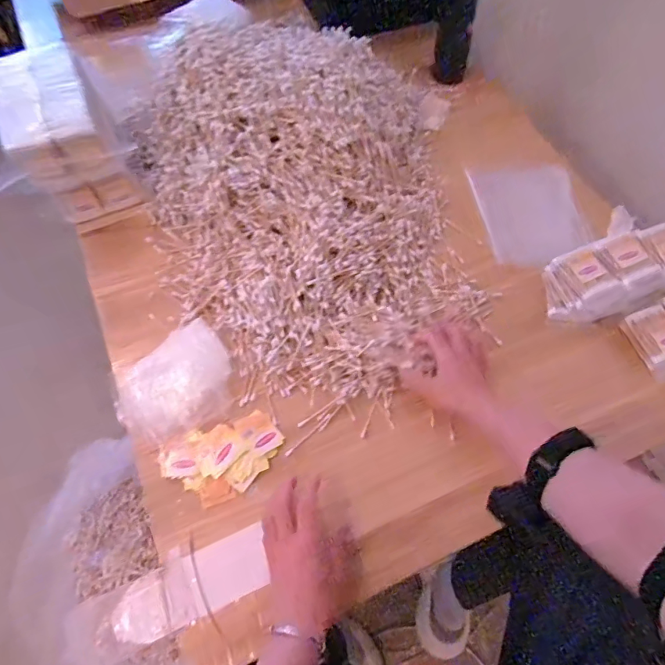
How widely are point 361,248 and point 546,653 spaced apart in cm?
48.3

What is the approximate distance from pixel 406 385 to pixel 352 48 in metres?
0.532

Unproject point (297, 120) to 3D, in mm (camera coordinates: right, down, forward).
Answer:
(-48, -301, 664)

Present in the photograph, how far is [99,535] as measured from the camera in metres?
0.923

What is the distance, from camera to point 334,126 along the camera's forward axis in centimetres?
65.2

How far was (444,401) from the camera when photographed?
54.1 centimetres

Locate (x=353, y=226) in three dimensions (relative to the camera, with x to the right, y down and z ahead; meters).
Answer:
(0.031, -0.145, 0.629)

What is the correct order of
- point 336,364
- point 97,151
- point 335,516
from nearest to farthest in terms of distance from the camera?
point 335,516 < point 336,364 < point 97,151

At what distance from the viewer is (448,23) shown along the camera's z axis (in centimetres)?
74.1

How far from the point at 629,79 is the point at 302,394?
65.3 centimetres

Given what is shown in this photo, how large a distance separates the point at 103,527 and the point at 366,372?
71.2 cm

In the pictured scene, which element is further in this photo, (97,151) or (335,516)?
(97,151)

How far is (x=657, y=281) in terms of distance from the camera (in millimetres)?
559

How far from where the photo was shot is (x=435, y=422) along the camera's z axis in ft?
1.774

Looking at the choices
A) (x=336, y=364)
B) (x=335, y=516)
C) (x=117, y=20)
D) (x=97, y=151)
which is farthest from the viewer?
(x=117, y=20)

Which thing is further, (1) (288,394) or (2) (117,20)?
(2) (117,20)

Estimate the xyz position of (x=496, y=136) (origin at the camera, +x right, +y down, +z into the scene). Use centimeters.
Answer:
(27.5, -32.5, 75.1)

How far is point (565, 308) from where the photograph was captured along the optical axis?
579 millimetres

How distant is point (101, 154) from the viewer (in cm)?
63.6

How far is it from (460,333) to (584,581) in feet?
0.973

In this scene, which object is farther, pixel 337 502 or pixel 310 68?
pixel 310 68

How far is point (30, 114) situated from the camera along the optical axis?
0.623m

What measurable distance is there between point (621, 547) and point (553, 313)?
0.343 metres
